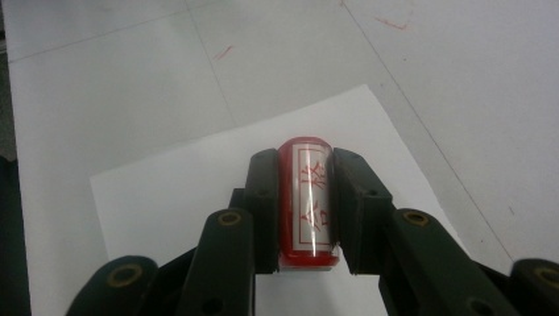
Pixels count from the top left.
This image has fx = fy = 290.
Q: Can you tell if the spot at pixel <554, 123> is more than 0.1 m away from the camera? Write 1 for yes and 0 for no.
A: 1
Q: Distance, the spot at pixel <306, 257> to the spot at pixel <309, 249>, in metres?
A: Around 0.002 m
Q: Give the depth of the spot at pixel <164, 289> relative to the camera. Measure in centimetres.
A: Around 6.4 cm
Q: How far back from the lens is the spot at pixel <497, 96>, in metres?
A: Around 0.157 m
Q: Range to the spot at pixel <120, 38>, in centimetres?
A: Around 16.9 cm
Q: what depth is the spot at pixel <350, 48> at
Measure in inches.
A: Around 6.6 in
